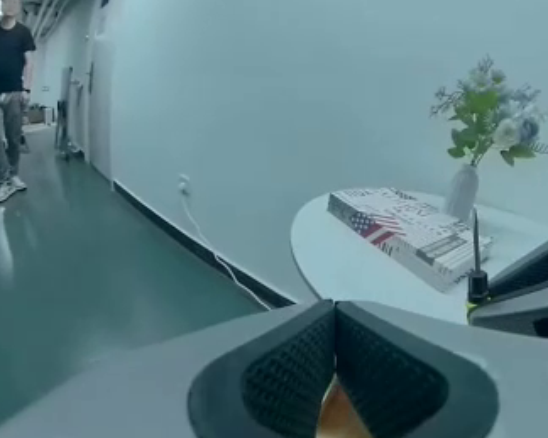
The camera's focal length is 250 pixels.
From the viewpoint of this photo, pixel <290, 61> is 82.0 cm away.
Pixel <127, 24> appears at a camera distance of 158.6 cm.
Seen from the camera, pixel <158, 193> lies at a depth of 166.9 cm.
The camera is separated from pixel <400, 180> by 69.9 cm.
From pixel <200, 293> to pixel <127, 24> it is 202.4 cm.
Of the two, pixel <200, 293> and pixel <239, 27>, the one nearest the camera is pixel <239, 27>.
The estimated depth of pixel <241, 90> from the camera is 100.2 cm.
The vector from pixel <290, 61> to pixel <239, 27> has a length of 34.4 cm.
